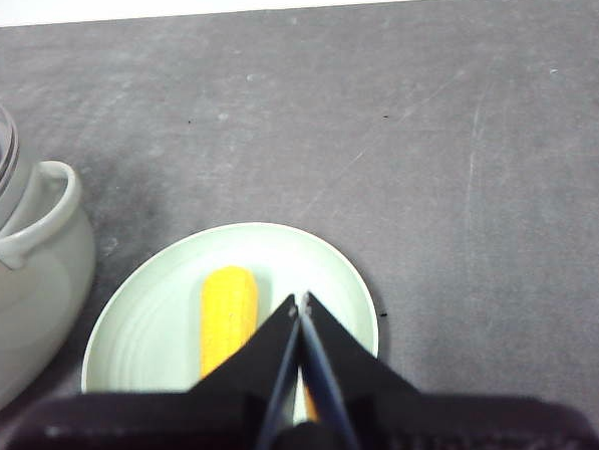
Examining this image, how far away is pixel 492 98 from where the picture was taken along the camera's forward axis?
492mm

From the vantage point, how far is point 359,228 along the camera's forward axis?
39.4cm

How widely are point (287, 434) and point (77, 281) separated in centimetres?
29.5

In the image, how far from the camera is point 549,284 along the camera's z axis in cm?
33.6

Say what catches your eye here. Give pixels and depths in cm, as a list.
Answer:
- corn (228, 314): 30.4 cm
- plate (152, 328): 34.5 cm

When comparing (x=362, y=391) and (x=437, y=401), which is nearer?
(x=437, y=401)

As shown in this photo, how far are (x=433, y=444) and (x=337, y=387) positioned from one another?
29 millimetres

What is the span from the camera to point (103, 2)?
0.747 meters

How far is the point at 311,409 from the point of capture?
0.372 feet

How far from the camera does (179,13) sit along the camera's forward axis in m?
0.744

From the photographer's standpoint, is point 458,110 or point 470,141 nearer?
point 470,141

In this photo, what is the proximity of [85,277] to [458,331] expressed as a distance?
27.4 centimetres

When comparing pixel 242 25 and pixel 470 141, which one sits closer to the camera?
pixel 470 141

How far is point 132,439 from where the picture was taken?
0.053 meters

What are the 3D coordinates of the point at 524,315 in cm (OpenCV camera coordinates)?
(15.9, 6.4, 32.3)

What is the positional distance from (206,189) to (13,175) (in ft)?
0.625

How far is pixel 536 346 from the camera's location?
0.308 m

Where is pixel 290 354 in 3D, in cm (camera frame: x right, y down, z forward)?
(-0.2, 2.9, 10.1)
